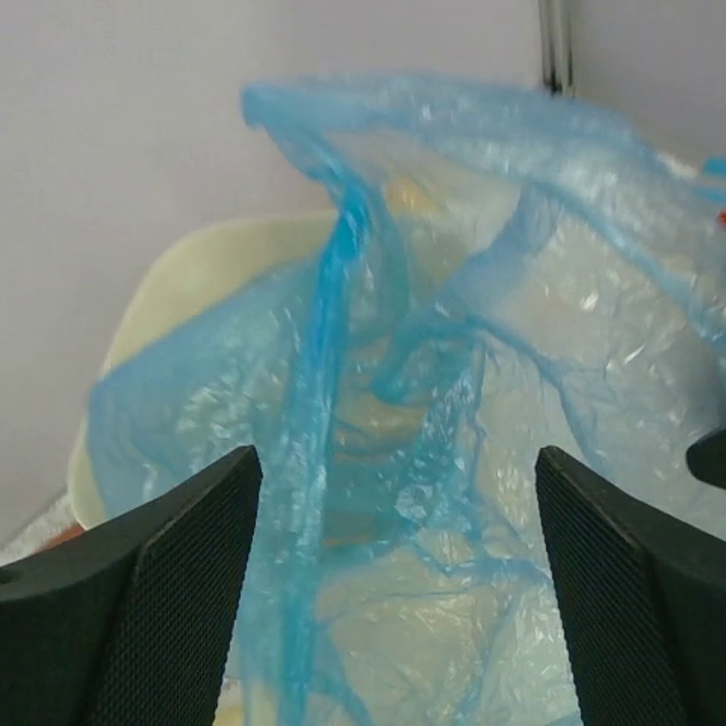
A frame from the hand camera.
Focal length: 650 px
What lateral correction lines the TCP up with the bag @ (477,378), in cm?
3.1cm right.
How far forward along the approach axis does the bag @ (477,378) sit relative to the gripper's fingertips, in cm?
9.5cm.
